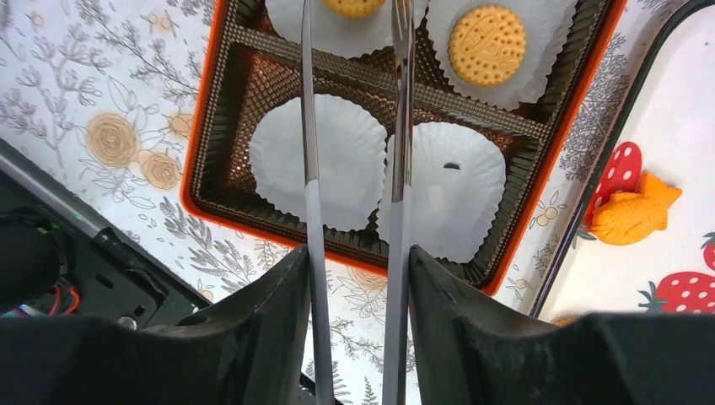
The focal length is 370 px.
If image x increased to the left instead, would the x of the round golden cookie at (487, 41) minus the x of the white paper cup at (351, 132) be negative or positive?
negative

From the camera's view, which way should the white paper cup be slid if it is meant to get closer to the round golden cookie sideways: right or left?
right

